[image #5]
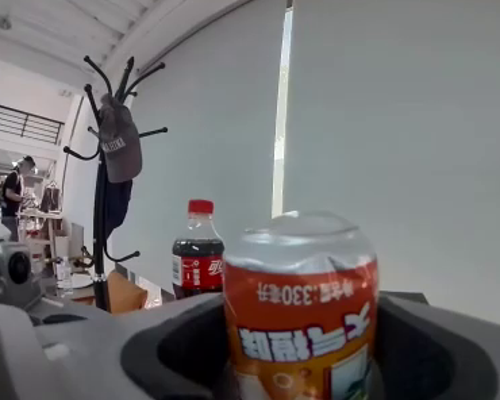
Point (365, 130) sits 0.568 m from the camera.
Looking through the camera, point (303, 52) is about 0.744 m away.
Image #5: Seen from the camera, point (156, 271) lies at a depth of 1.240 m.
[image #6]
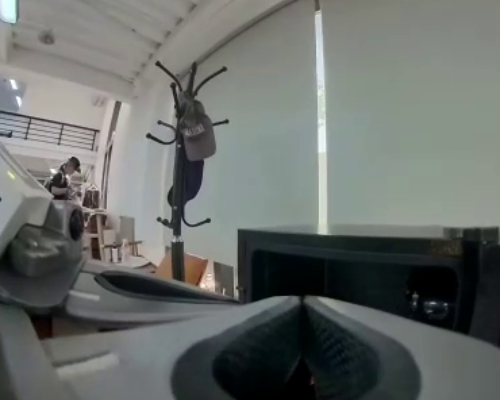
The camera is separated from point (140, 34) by 1.872 m.
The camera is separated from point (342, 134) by 0.803 m.
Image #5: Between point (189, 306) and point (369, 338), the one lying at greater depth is point (189, 306).
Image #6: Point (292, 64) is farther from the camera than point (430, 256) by 0.861 m.
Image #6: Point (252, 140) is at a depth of 1.207 m.
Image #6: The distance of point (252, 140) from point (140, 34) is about 2.071 m.
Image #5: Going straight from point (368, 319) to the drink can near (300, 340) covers 0.024 m.
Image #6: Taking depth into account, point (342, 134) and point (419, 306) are 0.764 m apart.
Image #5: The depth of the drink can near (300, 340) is 0.053 m.
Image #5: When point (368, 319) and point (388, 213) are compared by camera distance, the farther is point (388, 213).
